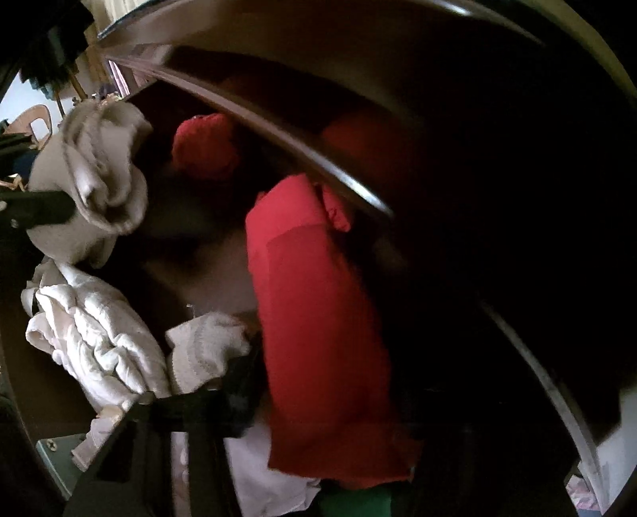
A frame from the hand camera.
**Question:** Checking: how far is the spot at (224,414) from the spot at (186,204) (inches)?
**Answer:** roughly 5.4 inches

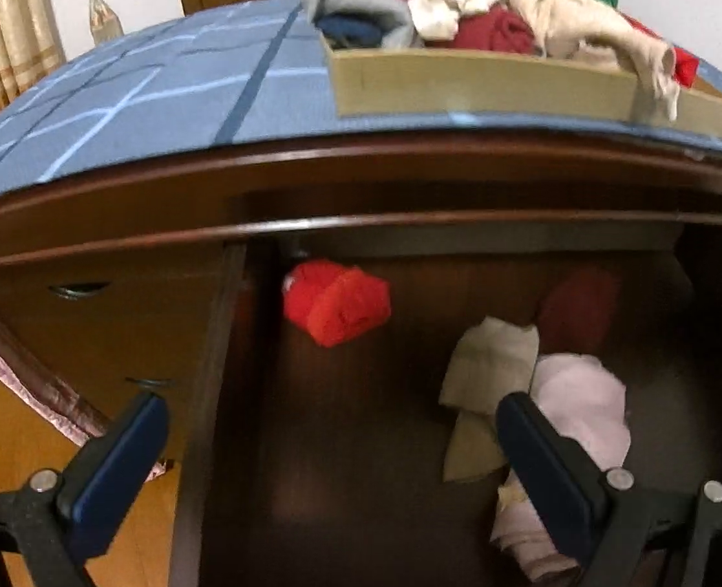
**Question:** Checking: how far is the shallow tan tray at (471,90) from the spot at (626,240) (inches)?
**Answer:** roughly 9.8 inches

